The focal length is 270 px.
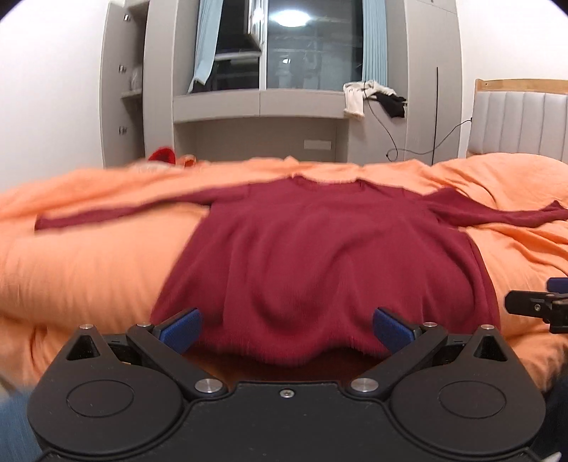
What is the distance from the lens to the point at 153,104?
167.3cm

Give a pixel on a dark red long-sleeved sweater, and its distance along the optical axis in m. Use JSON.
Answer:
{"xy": [319, 255], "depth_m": 0.261}

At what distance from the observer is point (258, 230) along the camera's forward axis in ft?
1.017

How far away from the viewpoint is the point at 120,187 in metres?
0.571

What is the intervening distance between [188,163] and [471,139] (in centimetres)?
177.4

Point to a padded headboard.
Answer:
(522, 121)

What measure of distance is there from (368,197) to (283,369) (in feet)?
1.383

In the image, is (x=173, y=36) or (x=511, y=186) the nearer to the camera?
(x=511, y=186)

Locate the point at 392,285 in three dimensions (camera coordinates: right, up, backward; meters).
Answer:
(0.094, -0.034, -0.236)

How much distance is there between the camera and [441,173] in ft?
2.422

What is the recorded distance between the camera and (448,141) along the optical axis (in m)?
1.821

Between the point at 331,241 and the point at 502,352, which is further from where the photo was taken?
the point at 331,241

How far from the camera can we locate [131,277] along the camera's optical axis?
231 millimetres

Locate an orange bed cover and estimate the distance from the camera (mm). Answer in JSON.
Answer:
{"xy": [89, 277], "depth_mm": 225}

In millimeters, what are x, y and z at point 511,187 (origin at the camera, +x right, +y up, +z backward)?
(614, 173, -542)

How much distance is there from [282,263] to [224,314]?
3.23 inches

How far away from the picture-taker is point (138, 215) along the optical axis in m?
0.390

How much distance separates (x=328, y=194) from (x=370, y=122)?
1.594 metres

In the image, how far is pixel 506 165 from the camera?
587 millimetres

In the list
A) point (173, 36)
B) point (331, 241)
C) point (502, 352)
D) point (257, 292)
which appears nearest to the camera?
point (502, 352)
